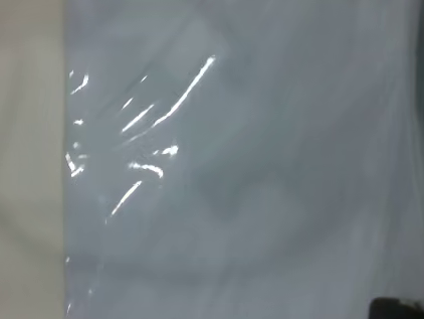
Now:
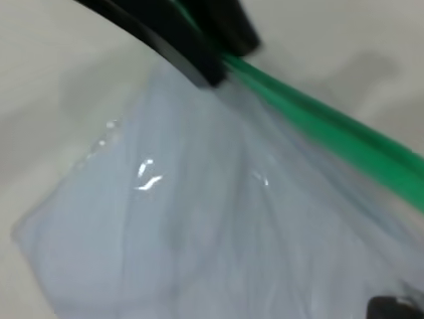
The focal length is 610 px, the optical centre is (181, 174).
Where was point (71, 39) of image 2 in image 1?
out of view
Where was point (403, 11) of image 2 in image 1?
out of view
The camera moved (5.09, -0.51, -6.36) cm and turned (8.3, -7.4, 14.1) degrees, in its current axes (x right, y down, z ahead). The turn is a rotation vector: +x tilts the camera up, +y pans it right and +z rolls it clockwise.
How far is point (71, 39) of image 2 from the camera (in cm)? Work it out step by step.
Same point in image 1: out of view, so can't triangulate
Depth by eye ~ 44.4 cm
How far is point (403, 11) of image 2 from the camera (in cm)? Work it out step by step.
Same point in image 1: out of view, so can't triangulate
Depth by eye ~ 33.5 cm
